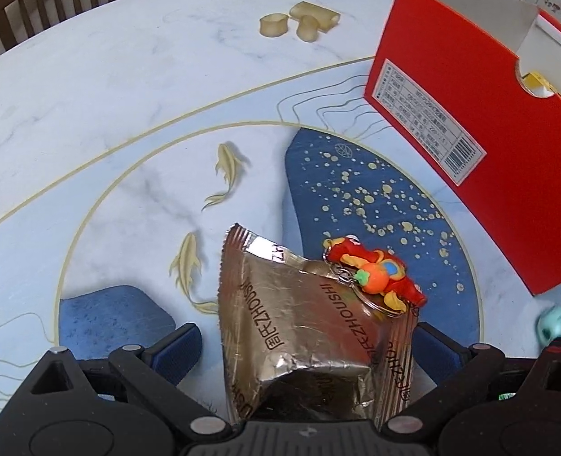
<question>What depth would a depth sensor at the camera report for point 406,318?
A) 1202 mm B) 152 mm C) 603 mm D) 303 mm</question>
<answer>B</answer>
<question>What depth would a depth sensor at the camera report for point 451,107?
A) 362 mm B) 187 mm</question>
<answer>B</answer>
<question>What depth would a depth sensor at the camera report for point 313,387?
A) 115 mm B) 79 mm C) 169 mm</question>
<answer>A</answer>
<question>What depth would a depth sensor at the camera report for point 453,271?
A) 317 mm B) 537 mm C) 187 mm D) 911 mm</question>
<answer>C</answer>
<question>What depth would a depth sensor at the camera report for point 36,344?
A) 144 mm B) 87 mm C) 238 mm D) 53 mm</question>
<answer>A</answer>
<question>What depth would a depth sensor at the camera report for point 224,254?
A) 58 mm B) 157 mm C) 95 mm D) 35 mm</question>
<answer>B</answer>
